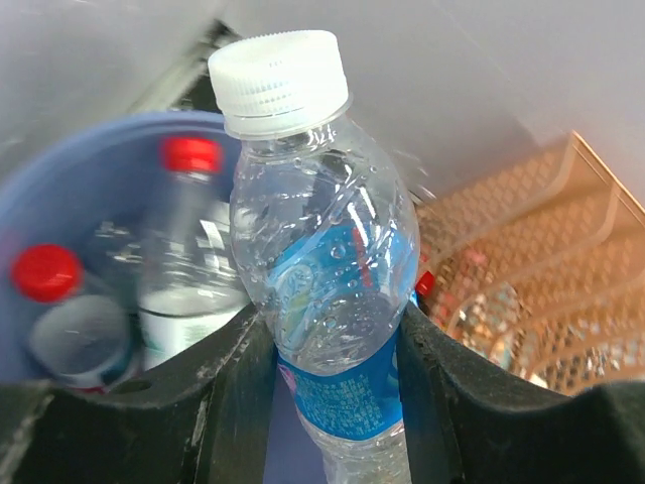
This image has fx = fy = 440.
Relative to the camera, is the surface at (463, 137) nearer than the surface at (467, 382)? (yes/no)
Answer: no
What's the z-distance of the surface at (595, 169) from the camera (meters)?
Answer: 0.468 meters
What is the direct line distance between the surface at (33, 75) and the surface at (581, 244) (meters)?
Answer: 0.521 meters
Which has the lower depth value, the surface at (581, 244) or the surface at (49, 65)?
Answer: the surface at (49, 65)
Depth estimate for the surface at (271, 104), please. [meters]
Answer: 0.093 meters
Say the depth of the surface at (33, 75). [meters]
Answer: 0.313 meters
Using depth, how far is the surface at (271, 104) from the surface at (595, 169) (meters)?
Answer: 0.492 meters
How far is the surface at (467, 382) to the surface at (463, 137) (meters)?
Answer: 0.560 meters
